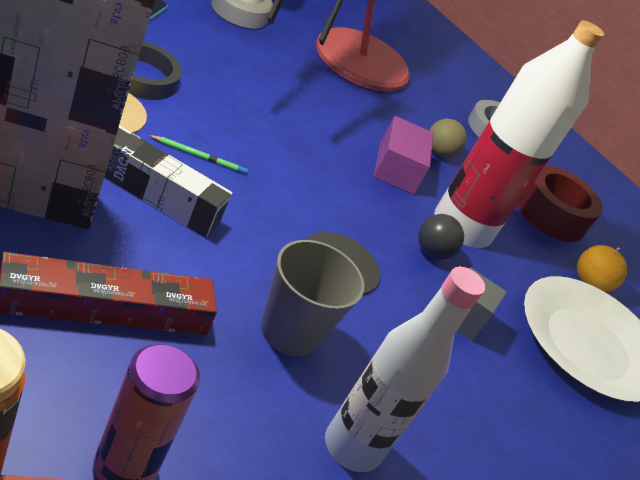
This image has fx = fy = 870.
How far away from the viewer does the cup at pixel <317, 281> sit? 90.3cm
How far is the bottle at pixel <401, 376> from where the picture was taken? 72.3cm
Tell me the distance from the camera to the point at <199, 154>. 105.6cm
